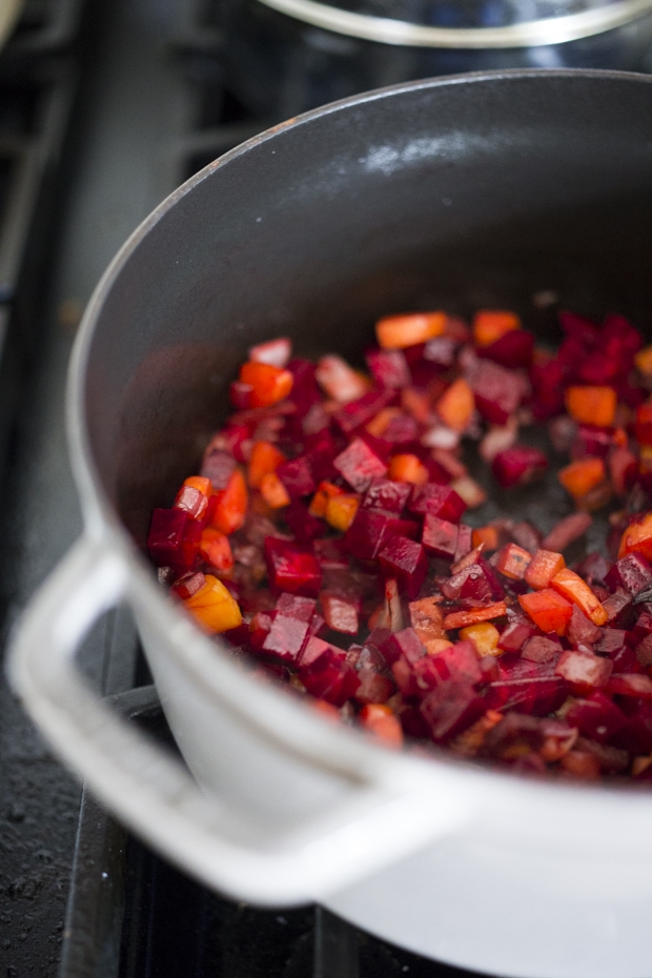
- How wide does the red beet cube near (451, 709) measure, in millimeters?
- Approximately 14 mm.
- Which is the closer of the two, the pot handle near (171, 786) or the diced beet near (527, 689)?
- It's the pot handle.
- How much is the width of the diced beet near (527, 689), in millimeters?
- Best guess: 15 mm.
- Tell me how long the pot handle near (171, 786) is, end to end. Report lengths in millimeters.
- That's around 91 mm.
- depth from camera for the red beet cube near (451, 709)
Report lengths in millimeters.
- It's about 374 mm away.
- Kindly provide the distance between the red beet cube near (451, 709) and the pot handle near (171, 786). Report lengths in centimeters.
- Around 10.8 cm, point to point.
